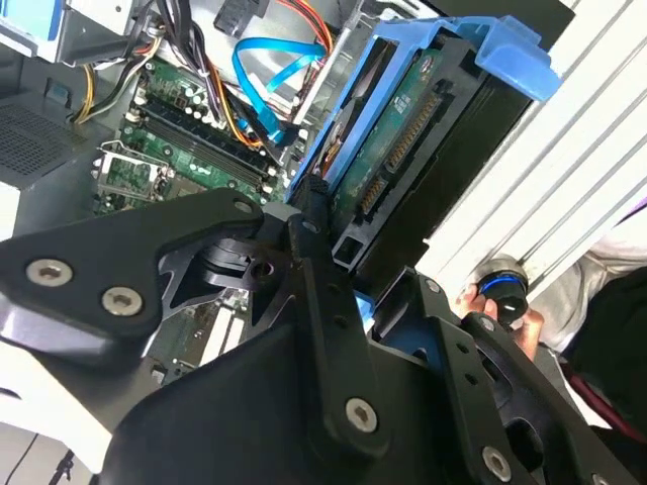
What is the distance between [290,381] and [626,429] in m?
1.007

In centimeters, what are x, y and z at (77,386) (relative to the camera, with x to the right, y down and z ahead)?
(-3.7, 2.2, 6.1)

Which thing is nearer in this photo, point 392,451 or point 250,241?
point 392,451

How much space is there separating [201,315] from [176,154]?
0.646ft

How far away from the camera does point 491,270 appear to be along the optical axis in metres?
0.496

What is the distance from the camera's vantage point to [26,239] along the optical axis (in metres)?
0.068

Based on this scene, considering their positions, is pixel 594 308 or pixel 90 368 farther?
pixel 594 308

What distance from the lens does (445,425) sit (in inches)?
2.93

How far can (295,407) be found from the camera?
0.068 m

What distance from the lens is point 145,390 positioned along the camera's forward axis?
6.5 centimetres

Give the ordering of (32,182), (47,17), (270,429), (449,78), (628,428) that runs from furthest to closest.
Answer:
(628,428) > (32,182) > (47,17) > (449,78) > (270,429)

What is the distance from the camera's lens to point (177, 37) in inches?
11.80

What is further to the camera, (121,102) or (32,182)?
(121,102)

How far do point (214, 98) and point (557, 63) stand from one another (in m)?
0.327

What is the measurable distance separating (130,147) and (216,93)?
134 millimetres

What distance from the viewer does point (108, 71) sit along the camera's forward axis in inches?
15.29

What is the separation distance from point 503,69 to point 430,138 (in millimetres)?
25

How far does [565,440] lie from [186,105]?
0.398 metres

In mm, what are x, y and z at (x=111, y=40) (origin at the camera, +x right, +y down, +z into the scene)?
(-156, -149, 296)

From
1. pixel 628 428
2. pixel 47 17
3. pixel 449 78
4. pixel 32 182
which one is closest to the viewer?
pixel 449 78

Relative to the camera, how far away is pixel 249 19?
23.7 centimetres

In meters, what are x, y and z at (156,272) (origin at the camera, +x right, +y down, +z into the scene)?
(-0.031, 0.006, 0.076)

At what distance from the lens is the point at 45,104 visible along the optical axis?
399 millimetres
